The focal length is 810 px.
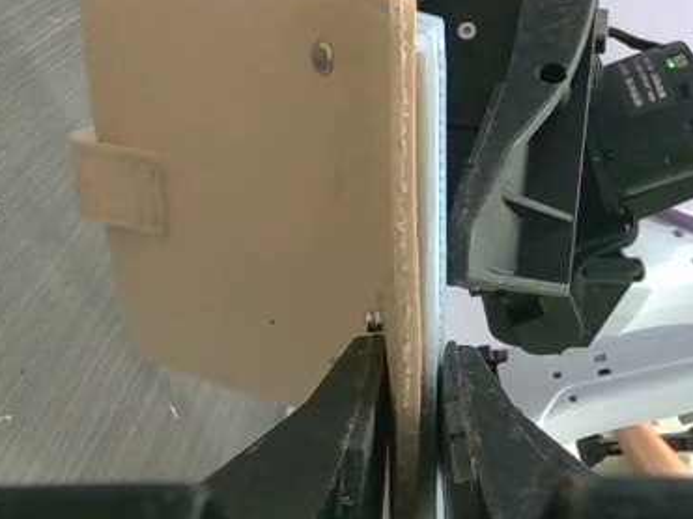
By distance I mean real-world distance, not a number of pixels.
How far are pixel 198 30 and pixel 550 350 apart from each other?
27.8 centimetres

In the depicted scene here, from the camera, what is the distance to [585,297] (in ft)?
1.239

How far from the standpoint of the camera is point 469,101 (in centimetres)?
25.1

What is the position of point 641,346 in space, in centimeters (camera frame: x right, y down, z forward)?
(18.9, 5.5, 49.9)

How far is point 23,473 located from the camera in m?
0.327

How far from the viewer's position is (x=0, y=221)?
1.196ft

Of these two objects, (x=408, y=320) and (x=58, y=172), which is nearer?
(x=408, y=320)

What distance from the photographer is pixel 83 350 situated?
38.9 cm

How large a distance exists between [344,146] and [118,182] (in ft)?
0.181

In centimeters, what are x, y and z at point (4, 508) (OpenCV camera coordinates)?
(-1.4, 1.1, 3.5)

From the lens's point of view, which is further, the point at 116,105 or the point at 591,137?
the point at 591,137

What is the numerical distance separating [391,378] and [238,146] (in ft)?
0.177

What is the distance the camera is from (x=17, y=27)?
426mm

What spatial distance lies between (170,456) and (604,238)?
0.243 m

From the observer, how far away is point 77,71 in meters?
0.465

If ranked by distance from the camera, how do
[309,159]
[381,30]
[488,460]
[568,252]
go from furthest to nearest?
[568,252] > [309,159] > [381,30] > [488,460]

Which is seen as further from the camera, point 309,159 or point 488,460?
point 309,159

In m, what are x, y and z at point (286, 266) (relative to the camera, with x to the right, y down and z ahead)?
(-0.011, 0.001, 0.157)

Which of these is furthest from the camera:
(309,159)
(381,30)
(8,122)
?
(8,122)

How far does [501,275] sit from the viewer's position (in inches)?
8.53

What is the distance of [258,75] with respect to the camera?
14.3 centimetres

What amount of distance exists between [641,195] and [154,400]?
26.4 centimetres

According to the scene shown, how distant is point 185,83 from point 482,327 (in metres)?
0.737
